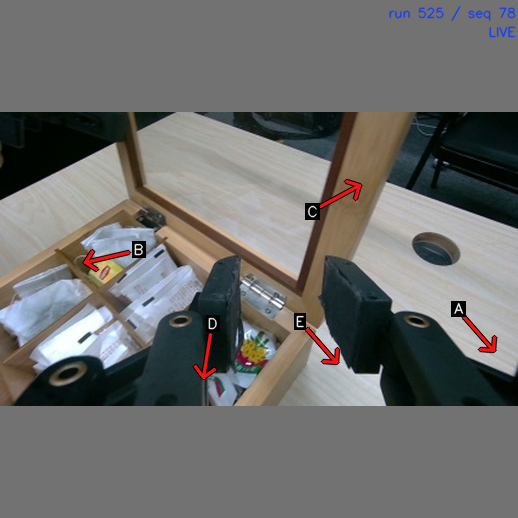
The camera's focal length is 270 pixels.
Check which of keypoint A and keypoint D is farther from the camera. keypoint A
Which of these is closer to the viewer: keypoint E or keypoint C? keypoint C
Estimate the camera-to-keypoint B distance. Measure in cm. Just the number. 24.5
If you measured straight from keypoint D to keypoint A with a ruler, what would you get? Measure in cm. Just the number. 28.7
